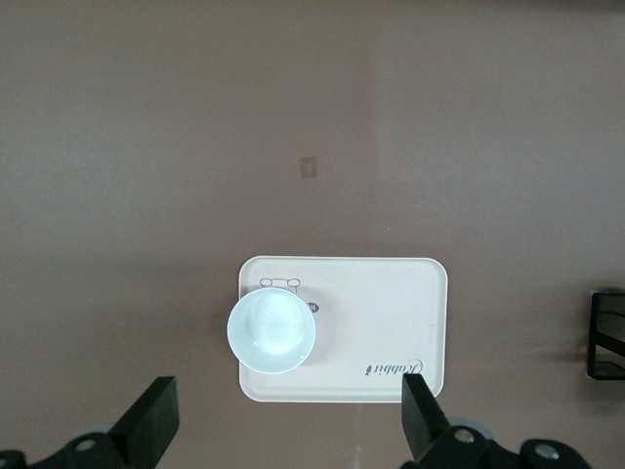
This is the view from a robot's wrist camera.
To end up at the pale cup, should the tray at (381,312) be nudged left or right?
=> Left
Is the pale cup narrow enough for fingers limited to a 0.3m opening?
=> Yes
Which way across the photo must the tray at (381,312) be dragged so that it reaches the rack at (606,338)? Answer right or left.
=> Right
